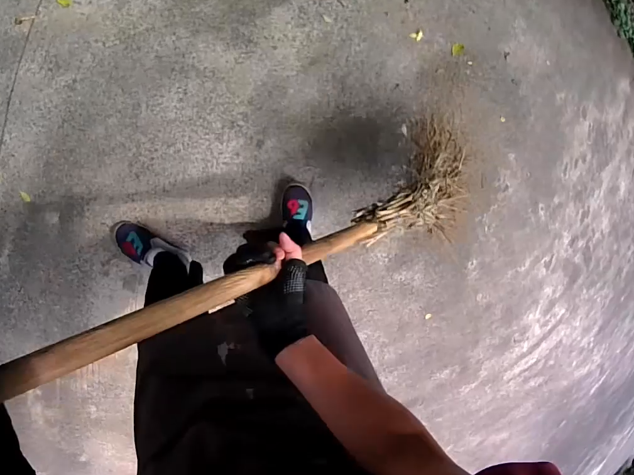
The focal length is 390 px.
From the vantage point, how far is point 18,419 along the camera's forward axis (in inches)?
40.68

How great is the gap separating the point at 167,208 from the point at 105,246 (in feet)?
0.732

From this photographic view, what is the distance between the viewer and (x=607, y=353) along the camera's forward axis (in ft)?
8.640

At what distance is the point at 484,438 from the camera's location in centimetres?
214.8

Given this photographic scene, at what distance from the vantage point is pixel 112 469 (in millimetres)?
1241

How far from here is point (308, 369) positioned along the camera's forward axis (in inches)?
16.74

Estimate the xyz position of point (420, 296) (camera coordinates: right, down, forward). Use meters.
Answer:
(0.416, 0.232, 1.505)

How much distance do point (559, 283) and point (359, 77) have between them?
1648mm

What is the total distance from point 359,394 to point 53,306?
106.8 centimetres

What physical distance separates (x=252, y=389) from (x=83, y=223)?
81.8 centimetres

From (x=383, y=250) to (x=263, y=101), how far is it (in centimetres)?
65.8

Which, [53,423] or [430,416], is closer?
[53,423]

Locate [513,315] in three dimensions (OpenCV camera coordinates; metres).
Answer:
(1.032, 0.390, 1.801)

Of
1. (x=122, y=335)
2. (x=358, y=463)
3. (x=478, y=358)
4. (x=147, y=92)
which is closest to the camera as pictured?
(x=122, y=335)

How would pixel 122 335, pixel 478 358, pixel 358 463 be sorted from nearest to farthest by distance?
pixel 122 335, pixel 358 463, pixel 478 358

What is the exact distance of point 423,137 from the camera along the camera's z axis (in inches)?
39.58

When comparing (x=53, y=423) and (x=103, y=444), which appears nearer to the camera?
(x=53, y=423)

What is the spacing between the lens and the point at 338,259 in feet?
4.347

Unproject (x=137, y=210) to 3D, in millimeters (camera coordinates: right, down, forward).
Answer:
(-510, -82, 1022)

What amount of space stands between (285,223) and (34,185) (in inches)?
29.94

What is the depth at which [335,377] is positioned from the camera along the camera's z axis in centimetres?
41.1

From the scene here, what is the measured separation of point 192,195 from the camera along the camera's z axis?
106.7 centimetres

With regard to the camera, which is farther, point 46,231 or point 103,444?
point 103,444
